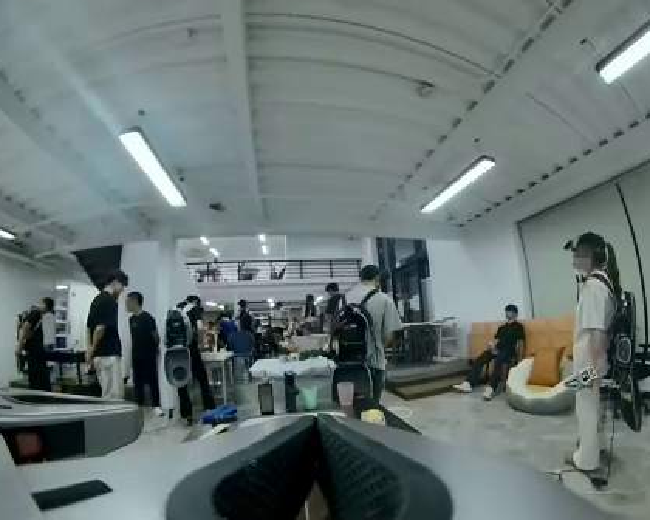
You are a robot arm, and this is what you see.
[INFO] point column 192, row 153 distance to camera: 228 cm.
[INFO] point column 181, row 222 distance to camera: 360 cm.
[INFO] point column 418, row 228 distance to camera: 450 cm.
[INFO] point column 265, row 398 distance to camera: 94 cm.
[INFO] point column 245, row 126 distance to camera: 184 cm.
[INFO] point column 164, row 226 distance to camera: 355 cm.
